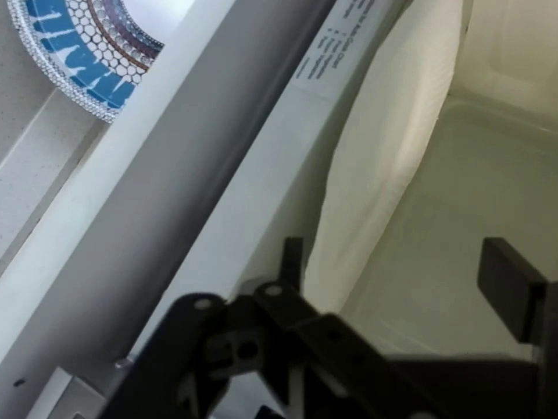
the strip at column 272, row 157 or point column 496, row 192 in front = strip at column 272, row 157
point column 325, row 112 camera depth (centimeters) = 21.7
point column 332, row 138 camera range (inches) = 8.8
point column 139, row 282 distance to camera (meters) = 0.215
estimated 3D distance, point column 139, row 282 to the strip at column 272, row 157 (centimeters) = 9.0
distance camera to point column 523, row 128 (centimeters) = 47.1
